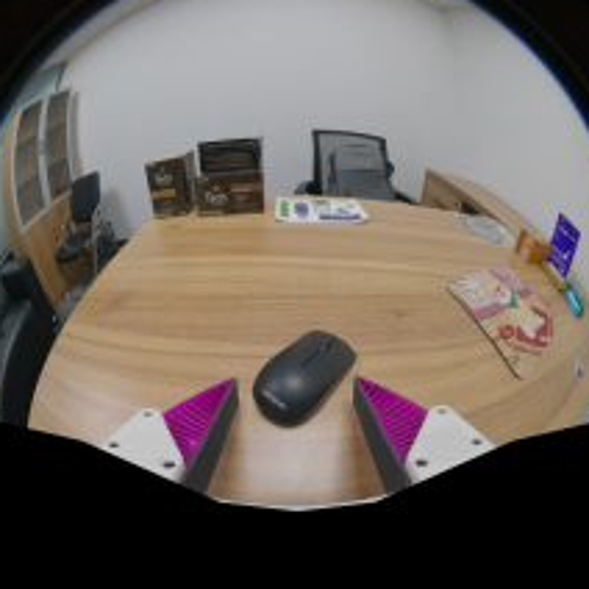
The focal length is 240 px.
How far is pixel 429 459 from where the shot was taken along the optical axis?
0.062 metres

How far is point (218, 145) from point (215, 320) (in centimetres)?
36.0

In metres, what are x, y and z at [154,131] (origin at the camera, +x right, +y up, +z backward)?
(-1.037, 1.184, -1.240)

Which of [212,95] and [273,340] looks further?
[212,95]

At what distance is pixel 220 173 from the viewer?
1.444 feet

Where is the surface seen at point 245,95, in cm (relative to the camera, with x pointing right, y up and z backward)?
(-32.4, 129.2, -115.6)

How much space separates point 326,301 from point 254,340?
105 mm

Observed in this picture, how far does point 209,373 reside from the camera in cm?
22.4

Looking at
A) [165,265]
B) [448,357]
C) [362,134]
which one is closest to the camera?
[448,357]

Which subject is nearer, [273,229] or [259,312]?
[259,312]

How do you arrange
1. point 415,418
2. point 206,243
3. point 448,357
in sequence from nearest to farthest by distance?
point 415,418 → point 448,357 → point 206,243

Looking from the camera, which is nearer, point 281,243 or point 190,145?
point 281,243

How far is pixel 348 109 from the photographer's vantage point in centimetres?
123.1

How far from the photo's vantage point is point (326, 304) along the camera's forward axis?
302mm

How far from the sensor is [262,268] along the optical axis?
356 mm

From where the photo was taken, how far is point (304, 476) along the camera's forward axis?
0.501ft

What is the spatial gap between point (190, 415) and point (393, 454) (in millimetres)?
99

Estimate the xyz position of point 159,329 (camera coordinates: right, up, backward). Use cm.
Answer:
(-16.4, -4.3, -26.3)

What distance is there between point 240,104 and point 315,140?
2.140ft

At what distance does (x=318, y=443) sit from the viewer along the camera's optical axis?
6.92 inches

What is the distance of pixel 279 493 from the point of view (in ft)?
0.461

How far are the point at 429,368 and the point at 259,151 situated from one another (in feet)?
1.541

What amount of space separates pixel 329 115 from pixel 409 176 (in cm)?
74.4
